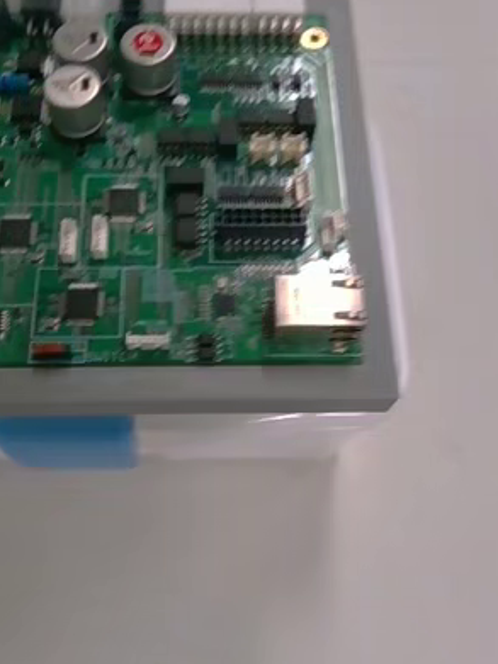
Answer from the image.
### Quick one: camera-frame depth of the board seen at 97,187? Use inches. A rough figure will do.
8 in

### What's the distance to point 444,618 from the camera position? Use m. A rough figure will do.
0.30 m

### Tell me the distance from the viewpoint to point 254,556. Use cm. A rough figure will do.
31 cm

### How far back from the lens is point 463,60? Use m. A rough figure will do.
0.45 m

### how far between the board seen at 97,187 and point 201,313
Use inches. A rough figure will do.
2 in

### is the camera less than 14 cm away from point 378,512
no

